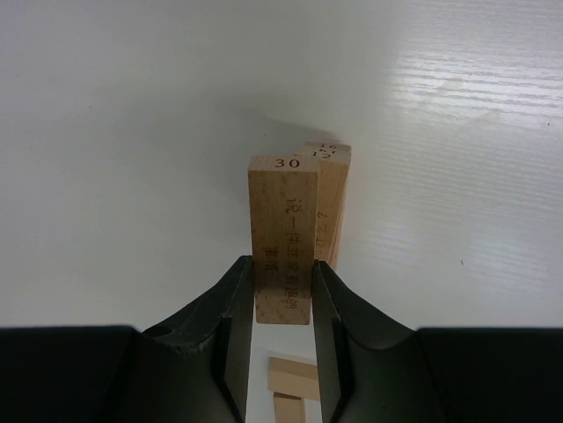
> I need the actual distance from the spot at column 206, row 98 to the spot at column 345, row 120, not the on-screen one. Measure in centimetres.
8.9
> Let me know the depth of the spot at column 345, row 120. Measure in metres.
0.208
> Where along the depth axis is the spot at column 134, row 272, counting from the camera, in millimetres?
288
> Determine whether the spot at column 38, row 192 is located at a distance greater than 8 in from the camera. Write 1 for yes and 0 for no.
1
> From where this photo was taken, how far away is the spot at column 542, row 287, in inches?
8.8
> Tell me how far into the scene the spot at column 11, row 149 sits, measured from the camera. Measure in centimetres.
26.5
